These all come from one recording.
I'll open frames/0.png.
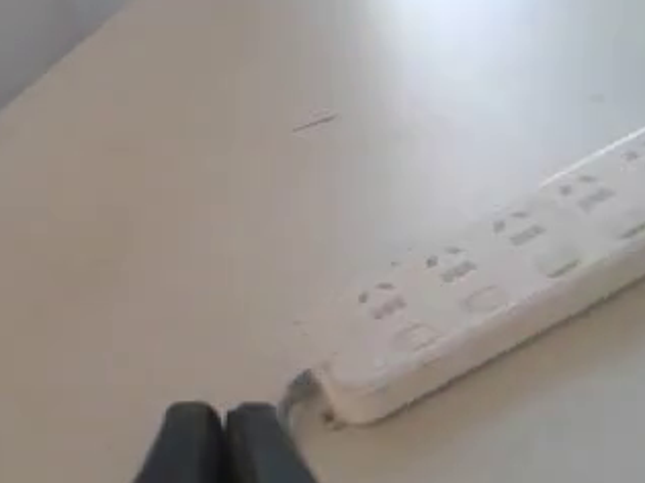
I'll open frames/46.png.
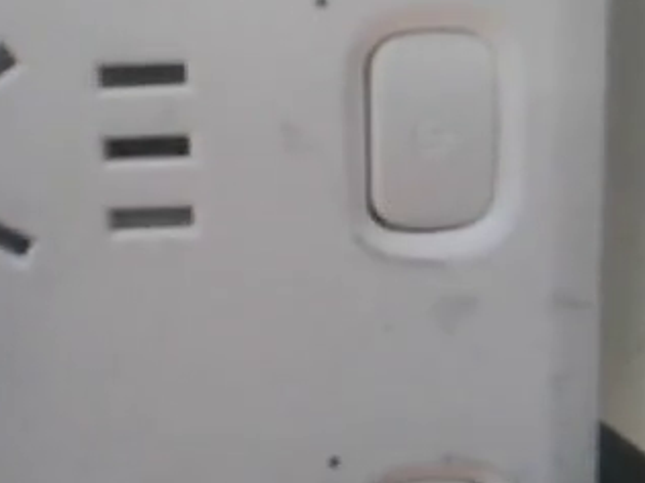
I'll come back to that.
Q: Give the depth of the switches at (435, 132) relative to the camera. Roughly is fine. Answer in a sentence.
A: I'd estimate 8 centimeters.
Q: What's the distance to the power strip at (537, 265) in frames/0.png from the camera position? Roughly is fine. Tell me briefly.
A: Around 51 centimeters.
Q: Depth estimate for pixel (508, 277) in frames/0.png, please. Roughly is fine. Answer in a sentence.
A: Its depth is about 50 centimeters.
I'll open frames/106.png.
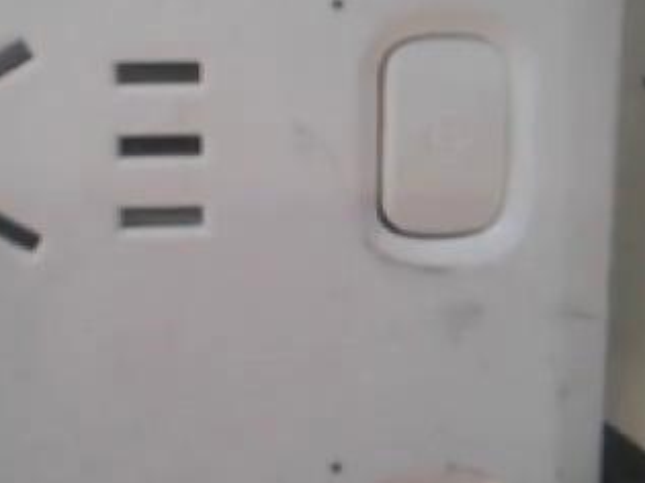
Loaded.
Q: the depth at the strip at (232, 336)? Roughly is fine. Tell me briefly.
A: Maybe 8 centimeters.
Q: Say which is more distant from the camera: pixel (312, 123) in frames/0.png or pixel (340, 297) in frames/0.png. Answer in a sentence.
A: Pixel (312, 123) in frames/0.png is the more distant one.
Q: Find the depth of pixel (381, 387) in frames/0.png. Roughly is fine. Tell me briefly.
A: Depth: 48 centimeters.
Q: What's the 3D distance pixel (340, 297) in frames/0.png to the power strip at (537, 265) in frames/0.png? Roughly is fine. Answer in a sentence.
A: It comes to 10 centimeters.
